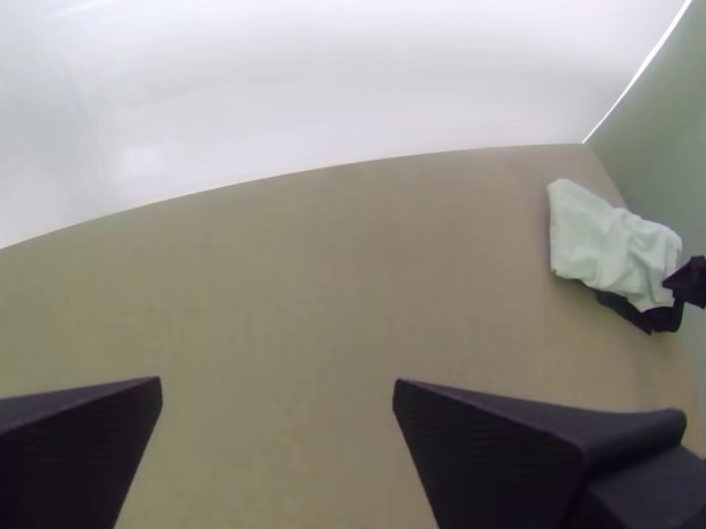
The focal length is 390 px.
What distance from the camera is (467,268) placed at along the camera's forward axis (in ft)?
1.686

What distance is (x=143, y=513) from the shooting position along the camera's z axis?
11.49 inches

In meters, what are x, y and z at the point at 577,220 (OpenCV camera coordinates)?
(0.357, -0.072, 0.544)

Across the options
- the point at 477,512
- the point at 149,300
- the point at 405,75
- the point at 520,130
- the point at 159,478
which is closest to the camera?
the point at 477,512

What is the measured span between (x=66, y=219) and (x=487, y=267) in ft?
2.188

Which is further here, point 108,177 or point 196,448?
point 108,177

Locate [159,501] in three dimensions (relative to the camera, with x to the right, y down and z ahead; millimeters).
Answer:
(-182, 236, 303)

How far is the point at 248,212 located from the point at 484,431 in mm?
442

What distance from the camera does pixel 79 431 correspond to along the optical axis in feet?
0.183

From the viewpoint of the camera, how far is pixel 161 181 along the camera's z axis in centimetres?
57.1

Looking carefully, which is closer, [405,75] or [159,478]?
[159,478]

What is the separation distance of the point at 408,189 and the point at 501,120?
393mm

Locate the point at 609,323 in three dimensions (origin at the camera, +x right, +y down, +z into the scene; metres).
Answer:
(0.434, 0.086, 0.549)

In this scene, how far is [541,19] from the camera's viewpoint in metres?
0.537

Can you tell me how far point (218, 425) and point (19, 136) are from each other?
1.494 feet

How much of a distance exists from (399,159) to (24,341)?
564mm

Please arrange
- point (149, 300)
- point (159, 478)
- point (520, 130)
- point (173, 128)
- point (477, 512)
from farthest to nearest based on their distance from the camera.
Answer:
point (520, 130), point (173, 128), point (149, 300), point (159, 478), point (477, 512)

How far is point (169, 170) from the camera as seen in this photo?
1.826 ft

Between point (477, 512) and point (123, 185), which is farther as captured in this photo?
point (123, 185)

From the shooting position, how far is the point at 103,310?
1.224 ft

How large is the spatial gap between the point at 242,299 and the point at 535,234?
0.453m

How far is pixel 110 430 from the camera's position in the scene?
6.7 centimetres

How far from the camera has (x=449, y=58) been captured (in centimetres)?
57.2
